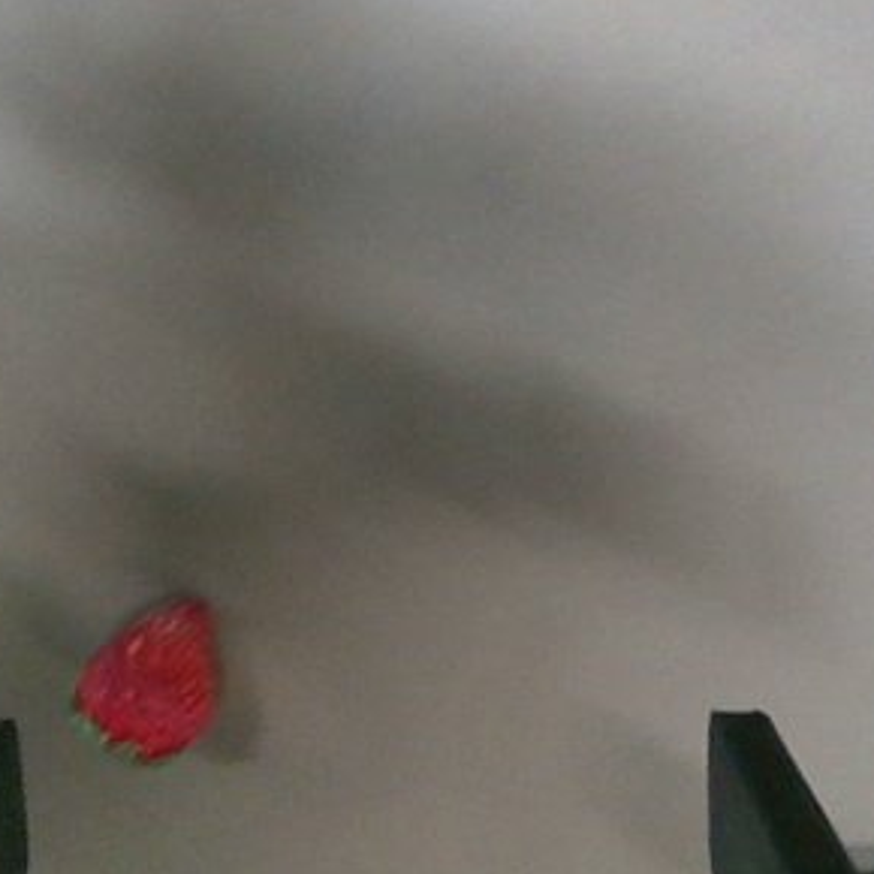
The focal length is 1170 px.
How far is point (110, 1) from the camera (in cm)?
27.9
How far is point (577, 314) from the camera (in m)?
0.245
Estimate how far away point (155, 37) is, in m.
0.275
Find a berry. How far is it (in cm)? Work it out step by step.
Pixel: (152, 673)
Endpoints: (102, 740), (215, 627)
Size in pixels = √((215 − 102)² + (740 − 627)²) = 160 px
Physical size ≈ 3.6 cm
Depth = focal length × physical size / size in pixels = 1170 × 3.6 / 160 = 26.3 cm
